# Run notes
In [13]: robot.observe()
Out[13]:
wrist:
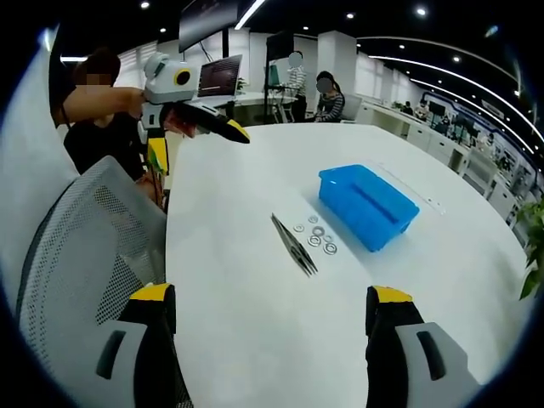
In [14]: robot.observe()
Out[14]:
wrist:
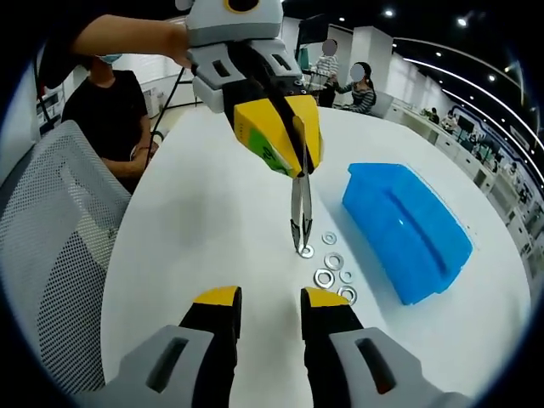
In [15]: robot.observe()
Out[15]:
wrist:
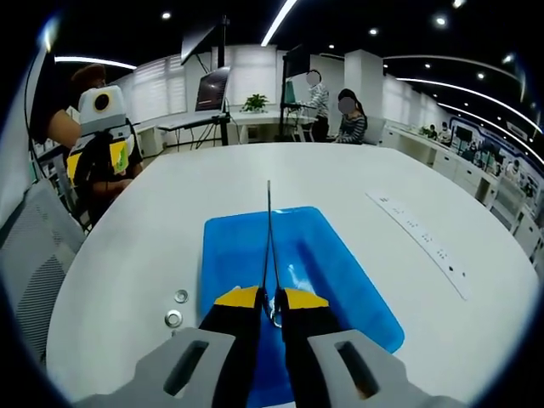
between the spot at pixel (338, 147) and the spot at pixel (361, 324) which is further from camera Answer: The spot at pixel (338, 147)
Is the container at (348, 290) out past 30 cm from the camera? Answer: No
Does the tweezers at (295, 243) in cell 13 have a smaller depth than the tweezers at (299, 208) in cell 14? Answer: No
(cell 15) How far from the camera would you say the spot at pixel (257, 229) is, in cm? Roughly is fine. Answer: 19 cm
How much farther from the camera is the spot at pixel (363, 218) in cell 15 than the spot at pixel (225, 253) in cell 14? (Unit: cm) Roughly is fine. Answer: 11 cm
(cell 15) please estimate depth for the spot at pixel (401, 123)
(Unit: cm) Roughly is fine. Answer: 386 cm
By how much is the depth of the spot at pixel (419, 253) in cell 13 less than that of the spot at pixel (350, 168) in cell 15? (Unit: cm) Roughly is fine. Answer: 24 cm
